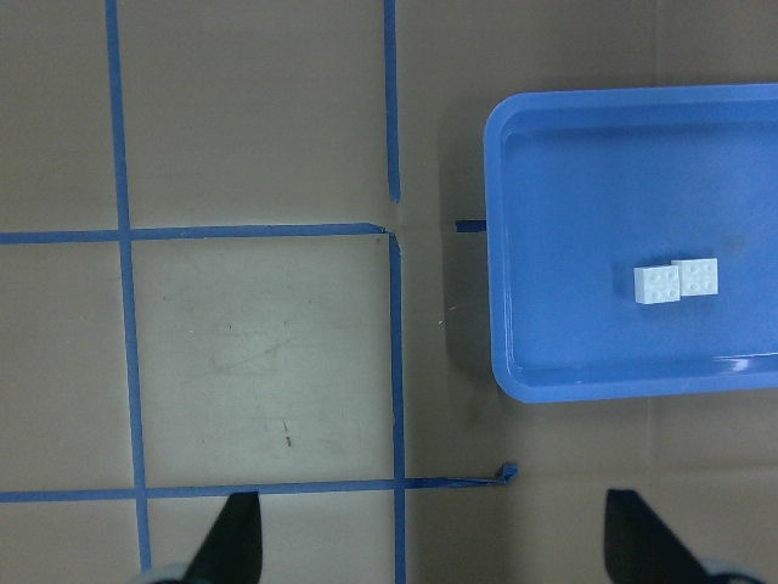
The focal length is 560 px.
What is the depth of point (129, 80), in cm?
49.1
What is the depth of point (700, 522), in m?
0.544
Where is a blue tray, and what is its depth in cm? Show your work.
Pixel: (614, 181)
Edge pixels: (630, 90), (641, 394)
Apparent size = sqrt((641 - 630)**2 + (394 - 90)**2) = 304 px
Actual size ~ 26.2 cm
Depth = focal length * actual size / apparent size = 560 * 26.2 / 304 = 48.3 cm
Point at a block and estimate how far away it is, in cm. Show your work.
Pixel: (658, 282)
Edge pixels: (656, 267), (658, 302)
Apparent size = sqrt((658 - 656)**2 + (302 - 267)**2) = 35 px
Actual size ~ 3.1 cm
Depth = focal length * actual size / apparent size = 560 * 3.1 / 35 = 49.6 cm
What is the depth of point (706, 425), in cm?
53.6
